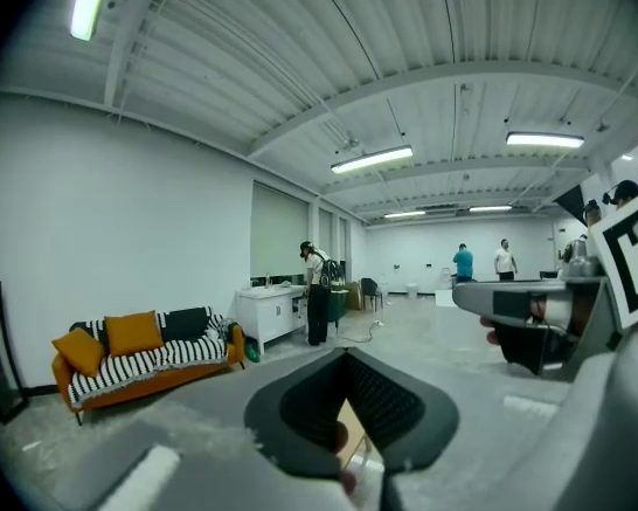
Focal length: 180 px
Question: What's the z-distance of the person seen at 316,294 from the camera in m? Use a full sentence.
Answer: The camera is separated from the person seen at 316,294 by 2.25m.

Question: How far apart are point 390,193 and point 489,166 in real space, point to point in m? Use a full sentence.
Answer: The Euclidean distance from point 390,193 to point 489,166 measures 2.07m.

Question: How far does point 489,166 lie from the point of view of this shot in m? Use a full sentence.
Answer: Point 489,166 appears at a camera distance of 1.88m.

Question: Depth order question: does point 390,193 come after the white cabinet seen at 268,311 going away from the camera?
Answer: yes

Question: Any idea how far the white cabinet seen at 268,311 is from the person seen at 316,294 in m? Use a full sentence.
Answer: A straight line from the white cabinet seen at 268,311 to the person seen at 316,294 would be 0.64m long.

Question: what depth is point 409,225 at
(Unit: m) Use a full sentence.
Answer: The distance between the lens and point 409,225 is 4.90m.

